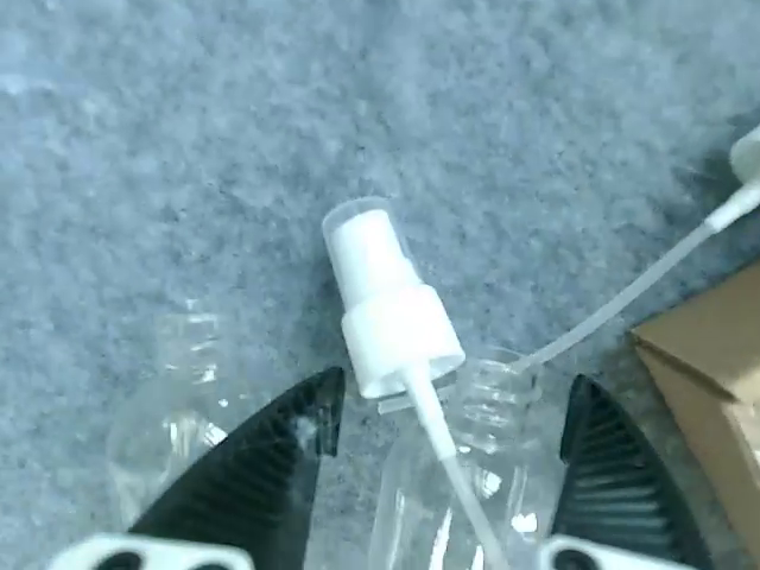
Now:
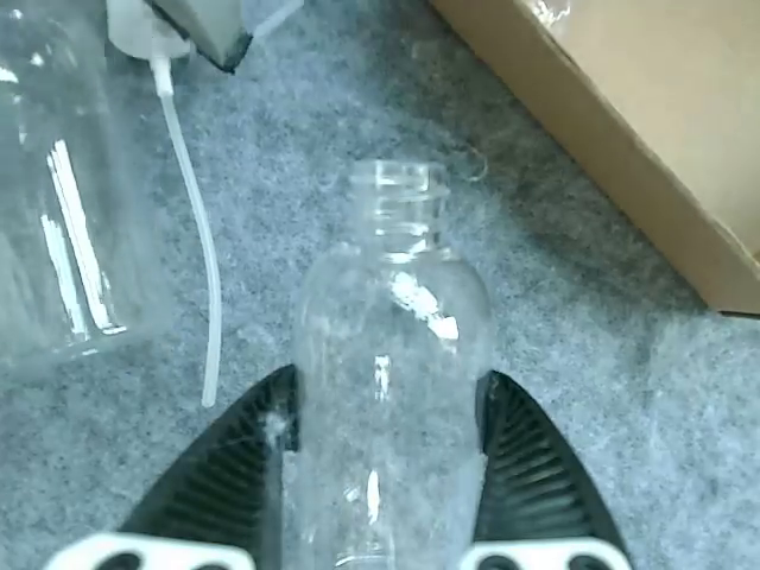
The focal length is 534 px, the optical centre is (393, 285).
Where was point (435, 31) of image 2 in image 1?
[655, 416]
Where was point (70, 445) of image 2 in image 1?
out of view
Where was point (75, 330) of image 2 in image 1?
out of view
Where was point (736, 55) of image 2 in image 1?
out of view
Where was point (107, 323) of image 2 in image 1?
out of view
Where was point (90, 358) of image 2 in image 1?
out of view
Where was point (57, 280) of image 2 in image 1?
out of view
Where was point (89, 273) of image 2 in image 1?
out of view
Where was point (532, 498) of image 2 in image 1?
on the gripper
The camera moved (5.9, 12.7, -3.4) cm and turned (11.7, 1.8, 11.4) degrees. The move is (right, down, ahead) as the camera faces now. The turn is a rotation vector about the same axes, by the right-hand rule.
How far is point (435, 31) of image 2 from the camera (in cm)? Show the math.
In image 1: (655, 416)
Lens distortion: small
Corrected for the turn = (655, 416) rotated by (-11.7, -1.8, -11.4) degrees = (683, 478)
Shift in y = 478 − 31 = 447 px
Pixels from centre = 478 − 285 = 193 px
Depth = (focal length × move down − pixels from centre × move ahead) ÷ shift = (534 × 12.7 − 193 × (-3.4)) ÷ 447 = (6781.8 − (-656.2)) ÷ 447 = 7438 ÷ 447 = 16.6 cm
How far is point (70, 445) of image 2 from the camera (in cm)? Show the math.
In image 1: out of view, so can't triangulate
Depth ≈ 15.8 cm
